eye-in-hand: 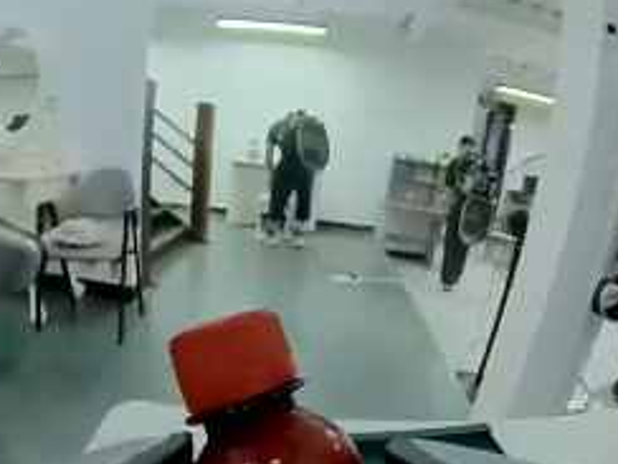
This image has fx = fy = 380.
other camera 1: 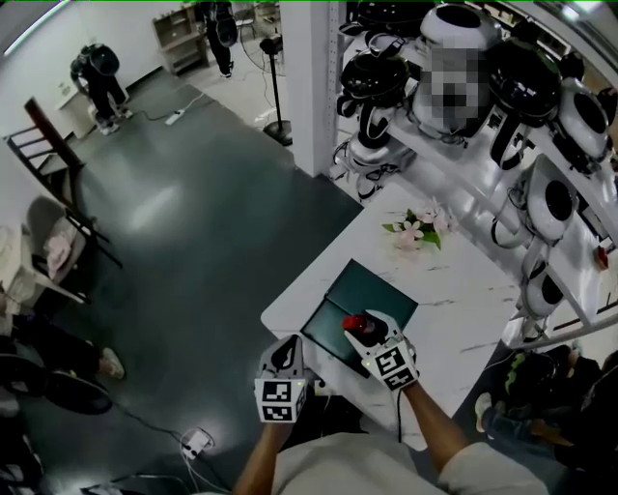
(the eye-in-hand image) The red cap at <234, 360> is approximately three centimetres in width.
